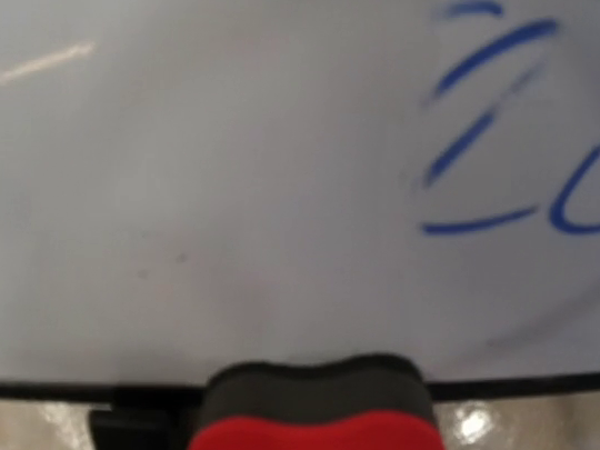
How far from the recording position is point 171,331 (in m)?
0.105

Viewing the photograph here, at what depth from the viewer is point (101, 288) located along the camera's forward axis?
0.102 meters

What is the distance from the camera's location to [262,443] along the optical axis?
0.293ft

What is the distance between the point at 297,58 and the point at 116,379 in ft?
0.234

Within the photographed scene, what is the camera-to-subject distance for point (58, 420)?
0.389 feet

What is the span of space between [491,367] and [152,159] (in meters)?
0.076

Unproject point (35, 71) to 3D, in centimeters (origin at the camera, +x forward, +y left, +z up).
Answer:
(8.5, 4.3, 2.5)

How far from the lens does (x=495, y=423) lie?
0.437 ft

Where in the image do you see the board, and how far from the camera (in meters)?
(238, 187), 0.094 meters

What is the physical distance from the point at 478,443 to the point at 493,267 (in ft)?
0.188

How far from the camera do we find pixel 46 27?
82 millimetres

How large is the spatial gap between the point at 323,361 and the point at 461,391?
3.1cm

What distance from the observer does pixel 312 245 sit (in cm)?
9.9

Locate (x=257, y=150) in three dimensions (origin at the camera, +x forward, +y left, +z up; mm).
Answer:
(92, 7, 12)

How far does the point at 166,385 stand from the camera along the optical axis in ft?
0.357
